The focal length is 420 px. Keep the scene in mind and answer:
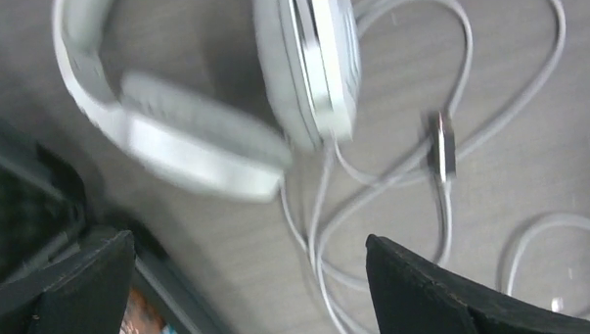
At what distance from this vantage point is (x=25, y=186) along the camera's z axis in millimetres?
252

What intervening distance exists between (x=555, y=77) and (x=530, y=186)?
8.0cm

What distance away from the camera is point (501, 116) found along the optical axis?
1.070 ft

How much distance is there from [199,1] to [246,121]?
0.13 metres

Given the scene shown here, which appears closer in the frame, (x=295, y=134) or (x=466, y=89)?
(x=295, y=134)

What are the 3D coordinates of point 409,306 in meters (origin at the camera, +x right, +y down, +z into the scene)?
(0.029, 0.036, 0.111)

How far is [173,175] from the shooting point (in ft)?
0.80

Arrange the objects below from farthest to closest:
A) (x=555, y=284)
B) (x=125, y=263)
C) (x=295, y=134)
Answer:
(x=555, y=284)
(x=295, y=134)
(x=125, y=263)

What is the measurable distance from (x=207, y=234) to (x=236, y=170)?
114 mm

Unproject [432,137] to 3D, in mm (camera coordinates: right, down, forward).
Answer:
(102, -21, 327)

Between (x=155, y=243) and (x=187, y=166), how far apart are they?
119mm

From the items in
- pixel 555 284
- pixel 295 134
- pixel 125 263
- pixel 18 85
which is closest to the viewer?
pixel 125 263

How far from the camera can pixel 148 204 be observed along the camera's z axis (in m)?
0.33

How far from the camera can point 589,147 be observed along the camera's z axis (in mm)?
330

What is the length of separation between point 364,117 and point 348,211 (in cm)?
7.2

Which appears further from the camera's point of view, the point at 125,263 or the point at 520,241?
the point at 520,241

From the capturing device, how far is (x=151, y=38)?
31.4 centimetres

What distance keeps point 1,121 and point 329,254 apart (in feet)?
0.80

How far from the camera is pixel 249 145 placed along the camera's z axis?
23.3cm

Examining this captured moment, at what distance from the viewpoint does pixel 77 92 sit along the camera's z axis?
0.855 feet

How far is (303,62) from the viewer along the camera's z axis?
8.91 inches

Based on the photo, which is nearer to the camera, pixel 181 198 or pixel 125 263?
pixel 125 263

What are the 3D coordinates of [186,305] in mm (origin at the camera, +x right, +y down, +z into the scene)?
(-79, 100, 296)
